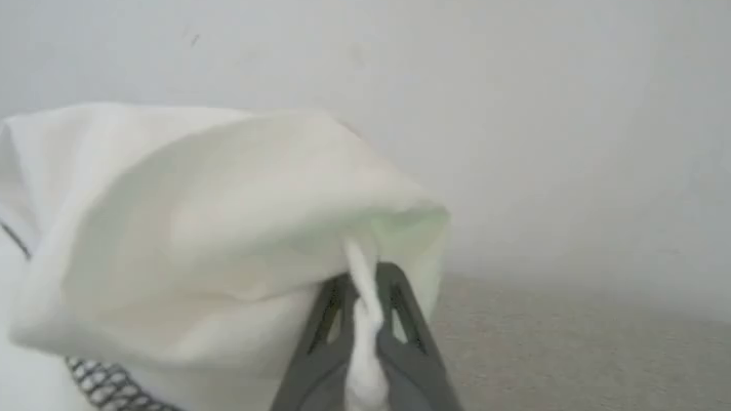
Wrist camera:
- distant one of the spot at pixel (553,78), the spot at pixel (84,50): the spot at pixel (84,50)
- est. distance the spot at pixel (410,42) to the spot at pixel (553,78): 11 centimeters
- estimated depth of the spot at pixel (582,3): 35 centimeters
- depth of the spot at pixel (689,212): 42 centimeters
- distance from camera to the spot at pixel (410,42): 39 centimeters
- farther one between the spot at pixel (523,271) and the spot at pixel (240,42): the spot at pixel (523,271)
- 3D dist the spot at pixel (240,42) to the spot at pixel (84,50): 16 centimeters
